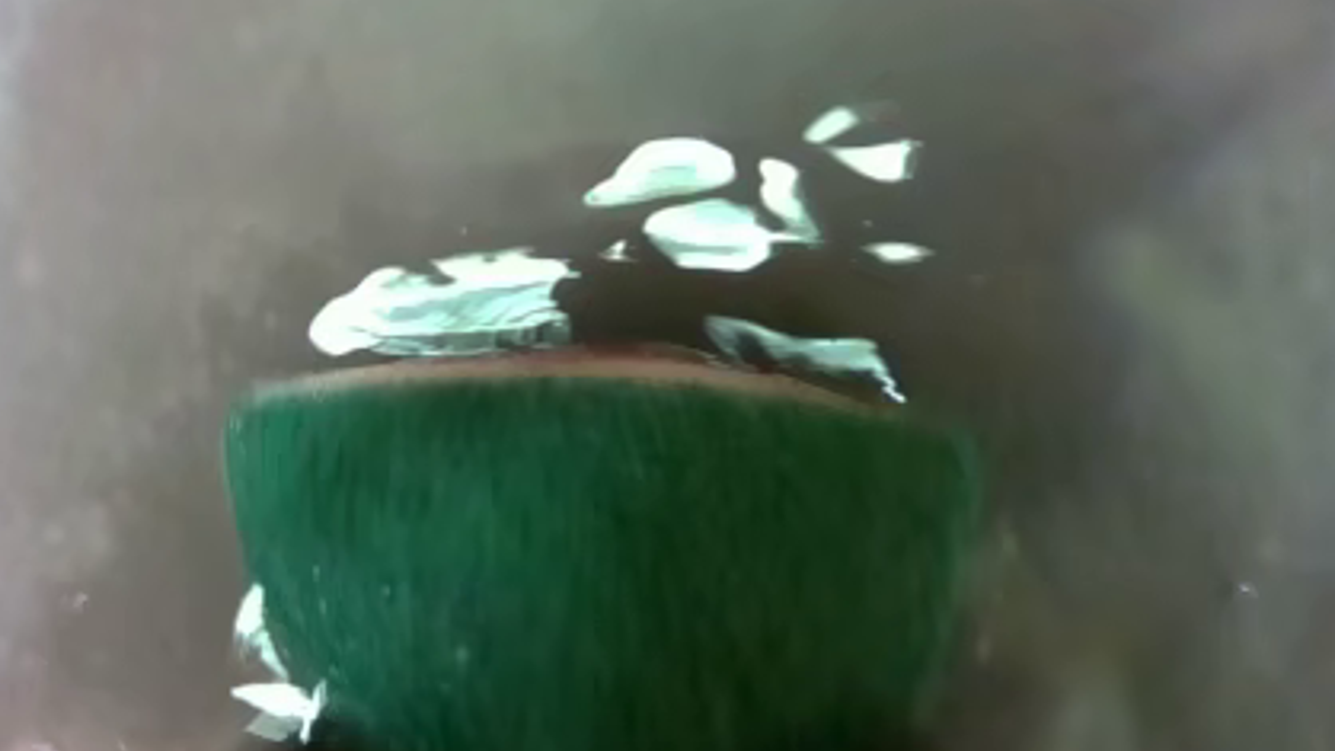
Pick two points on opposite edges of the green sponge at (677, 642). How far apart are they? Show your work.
Actual size: about 5.2 cm
Edges: (273, 642), (940, 642)
Apparent size = 940 - 273 = 667 px
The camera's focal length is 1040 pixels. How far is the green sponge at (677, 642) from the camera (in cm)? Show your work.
Distance = focal length * actual size / apparent size = 1040 * 5.2 / 667 = 8.1 cm
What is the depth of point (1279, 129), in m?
0.097
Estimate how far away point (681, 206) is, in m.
0.101
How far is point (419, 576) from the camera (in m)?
0.077
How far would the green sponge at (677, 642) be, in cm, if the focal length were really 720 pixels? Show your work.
Distance = focal length * actual size / apparent size = 720 * 5.2 / 667 = 5.6 cm
